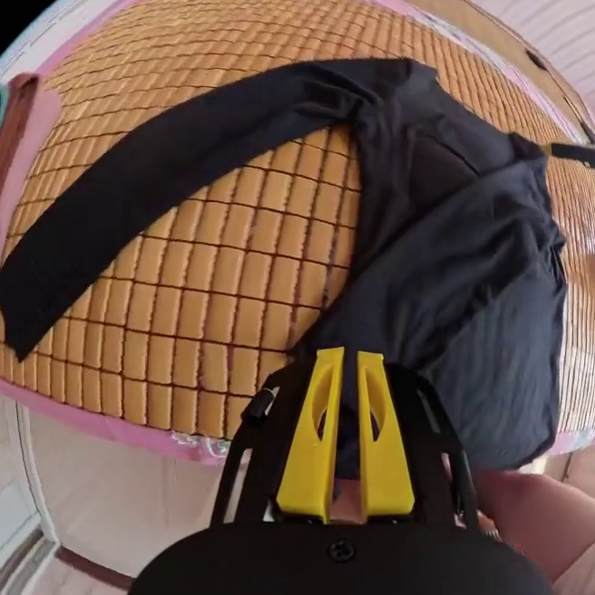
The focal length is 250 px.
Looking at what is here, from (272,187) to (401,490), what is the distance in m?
0.25

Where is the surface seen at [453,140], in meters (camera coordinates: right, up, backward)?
(0.199, 0.233, -0.284)

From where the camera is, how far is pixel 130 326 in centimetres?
21.0

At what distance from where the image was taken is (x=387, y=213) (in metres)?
0.24

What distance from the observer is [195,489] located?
0.68 meters

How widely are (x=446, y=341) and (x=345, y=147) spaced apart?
0.24 m

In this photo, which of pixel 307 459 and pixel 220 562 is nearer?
pixel 220 562

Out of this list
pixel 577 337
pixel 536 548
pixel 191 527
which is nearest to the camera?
pixel 536 548

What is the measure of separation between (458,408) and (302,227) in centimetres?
26.2

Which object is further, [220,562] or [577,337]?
[577,337]

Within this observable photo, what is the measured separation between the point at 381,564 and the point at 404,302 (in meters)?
0.23

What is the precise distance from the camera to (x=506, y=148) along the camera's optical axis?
1.041 feet

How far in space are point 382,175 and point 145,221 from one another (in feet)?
0.77

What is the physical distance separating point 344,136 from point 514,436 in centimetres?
46.0

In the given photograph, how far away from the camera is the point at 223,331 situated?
21.9 centimetres

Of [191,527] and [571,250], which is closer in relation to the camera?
[571,250]

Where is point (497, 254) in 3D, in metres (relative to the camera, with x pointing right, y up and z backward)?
(0.246, 0.068, -0.259)

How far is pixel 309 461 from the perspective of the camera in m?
0.06

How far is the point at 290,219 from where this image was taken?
24.0cm

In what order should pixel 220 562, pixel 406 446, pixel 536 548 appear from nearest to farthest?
pixel 220 562, pixel 406 446, pixel 536 548

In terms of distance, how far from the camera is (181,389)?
0.21 m

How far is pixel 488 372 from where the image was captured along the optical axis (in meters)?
0.24

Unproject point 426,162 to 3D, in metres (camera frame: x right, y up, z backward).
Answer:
(0.137, 0.163, -0.253)
